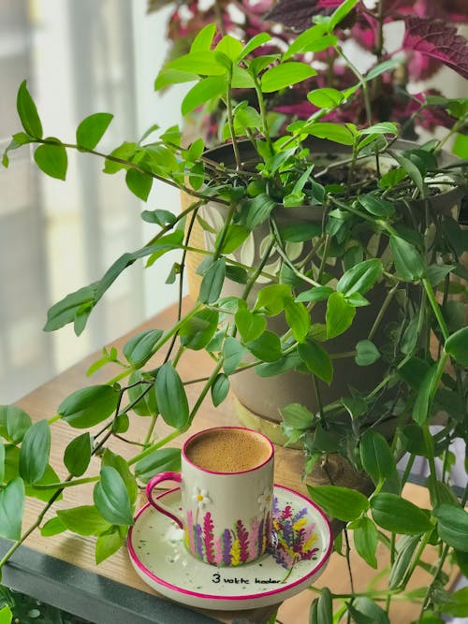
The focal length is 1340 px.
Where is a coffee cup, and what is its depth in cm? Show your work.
Pixel: (223, 494)
Edge pixels: (223, 427), (223, 565)
Size in the image = 565 - 427 = 138 px
Actual size ≈ 8.3 cm
Depth = focal length · actual size / size in the image = 1340 · 8.3 / 138 = 80.6 cm
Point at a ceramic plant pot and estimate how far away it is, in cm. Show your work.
Pixel: (347, 372)
Edge pixels: (283, 440), (339, 145)
Size in the image = √((339 - 283)² + (440 - 145)²) = 300 px
Actual size ≈ 19.8 cm
Depth = focal length · actual size / size in the image = 1340 · 19.8 / 300 = 88.4 cm
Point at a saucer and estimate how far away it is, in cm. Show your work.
Pixel: (243, 579)
Edge pixels: (133, 562), (329, 551)
Size in the image = √((329 - 133)² + (562 - 551)²) = 196 px
Actual size ≈ 11.9 cm
Depth = focal length · actual size / size in the image = 1340 · 11.9 / 196 = 81.4 cm
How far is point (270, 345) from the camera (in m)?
0.761
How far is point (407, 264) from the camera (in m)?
0.738
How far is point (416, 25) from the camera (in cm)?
103.6
